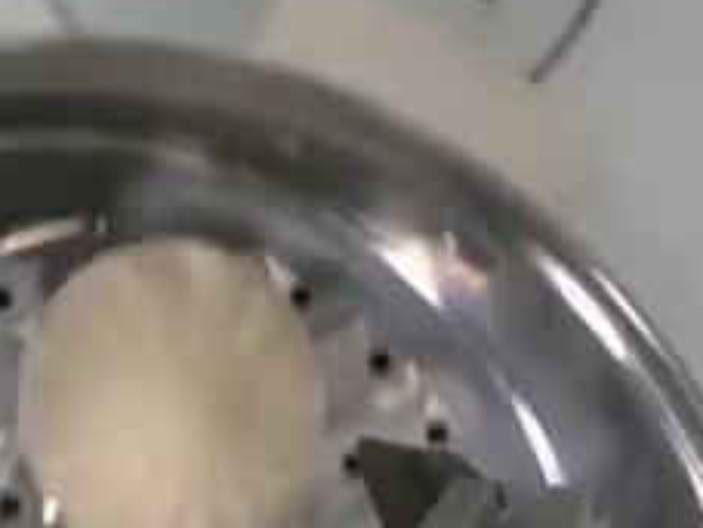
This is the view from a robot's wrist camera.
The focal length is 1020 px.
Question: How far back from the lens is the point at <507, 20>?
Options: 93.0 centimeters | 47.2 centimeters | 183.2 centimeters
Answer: 47.2 centimeters

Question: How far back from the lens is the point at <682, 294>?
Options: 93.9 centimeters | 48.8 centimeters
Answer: 48.8 centimeters

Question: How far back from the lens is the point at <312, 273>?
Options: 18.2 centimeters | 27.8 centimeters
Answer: 27.8 centimeters

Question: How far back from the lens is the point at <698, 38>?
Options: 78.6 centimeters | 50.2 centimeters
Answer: 50.2 centimeters

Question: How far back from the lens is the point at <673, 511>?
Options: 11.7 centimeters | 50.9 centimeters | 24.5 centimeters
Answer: 24.5 centimeters

